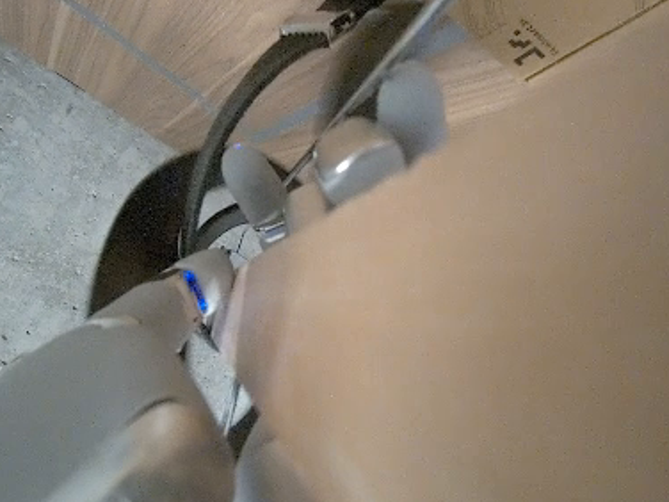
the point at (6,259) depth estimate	58.9 centimeters
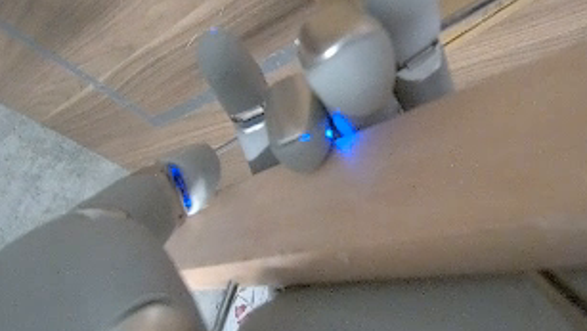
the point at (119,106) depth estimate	61.2 centimeters
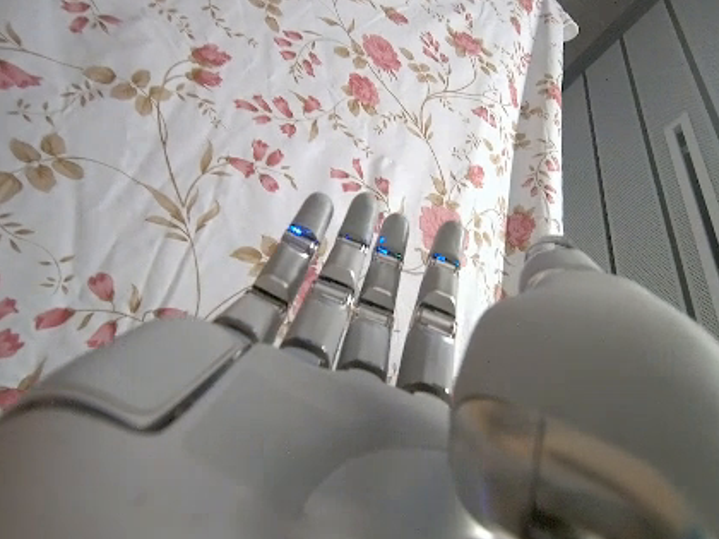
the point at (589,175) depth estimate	159.0 centimeters
